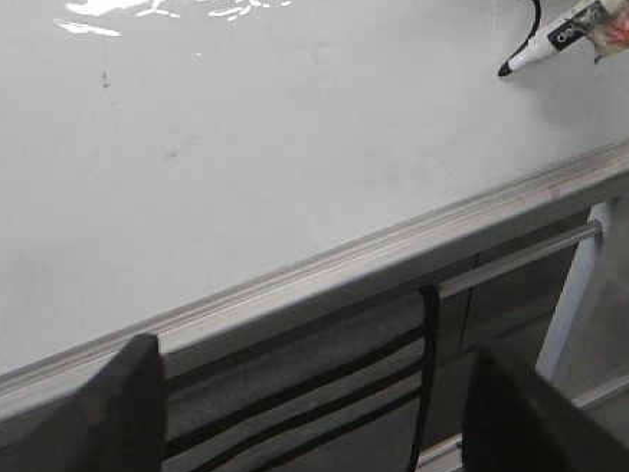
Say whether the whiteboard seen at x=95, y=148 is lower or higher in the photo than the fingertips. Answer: higher
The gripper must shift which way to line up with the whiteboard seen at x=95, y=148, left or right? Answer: left
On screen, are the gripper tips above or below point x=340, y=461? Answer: above
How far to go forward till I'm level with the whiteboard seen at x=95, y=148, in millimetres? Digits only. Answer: 182
